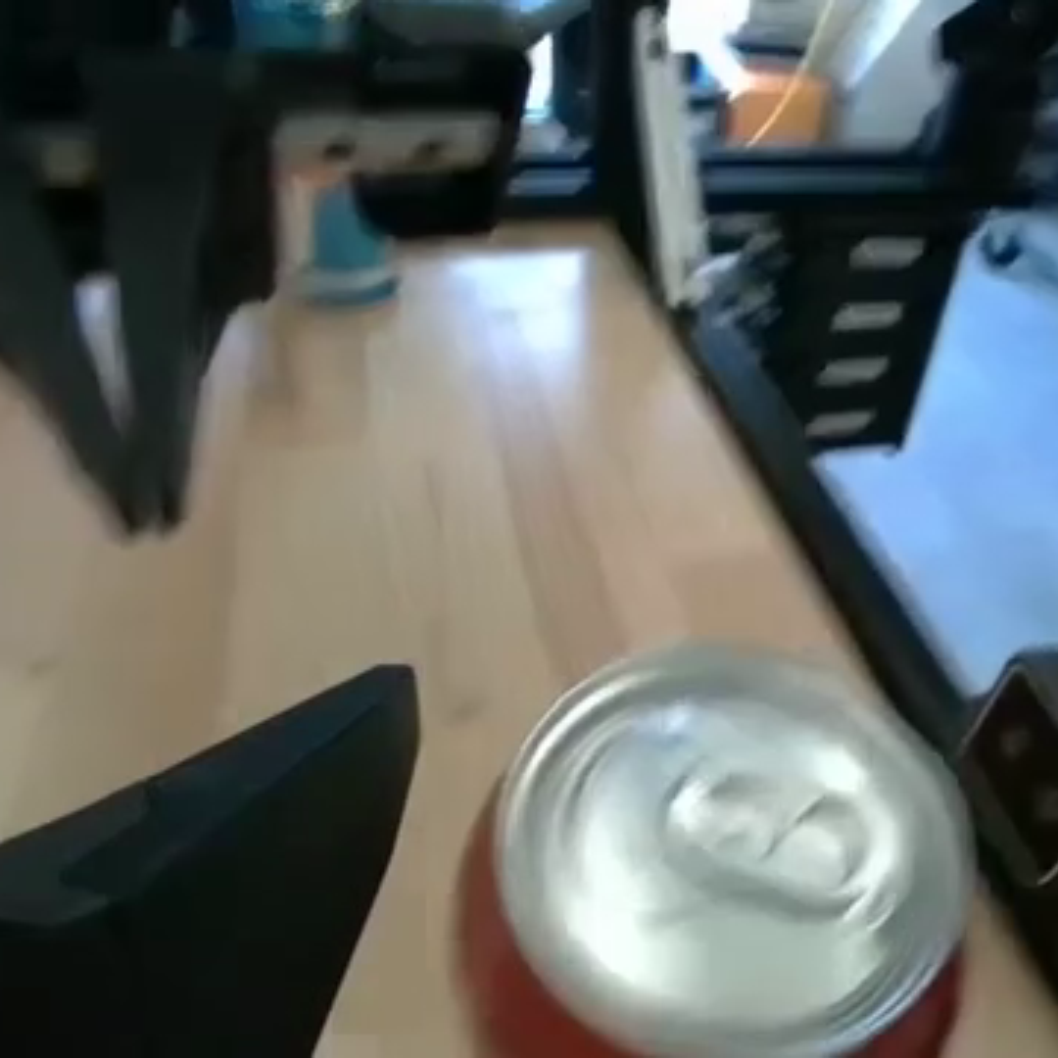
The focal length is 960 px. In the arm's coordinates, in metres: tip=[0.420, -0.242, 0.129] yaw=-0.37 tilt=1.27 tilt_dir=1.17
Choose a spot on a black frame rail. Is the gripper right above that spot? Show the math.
Black frame rail: pixel (839, 559)
Going straight down, the gripper lands: below the image
Error right in the image ≈ 0.063 m
Error up in the image ≈ 0.190 m
Image right, in the arm's axes = (cos(yaw), sin(yaw)) = (cos(-0.37), sin(-0.37)) = (0.932, -0.362)
Image up, in the arm's axes = (-sin(yaw), cos(yaw)) = (0.362, 0.932)
Move = error right × image right + error up × image up = 0.063 × (0.932, -0.362) + 0.190 × (0.362, 0.932) = (0.127, 0.154) m
Goal = tip + move = (0.420, -0.242) + (0.127, 0.154) = (0.547, -0.088) m
Length of the move = √(0.127² + 0.154²) = 0.200 m
Lined up (within 0.02 m)? 0.200 ≥ 0.02, so no
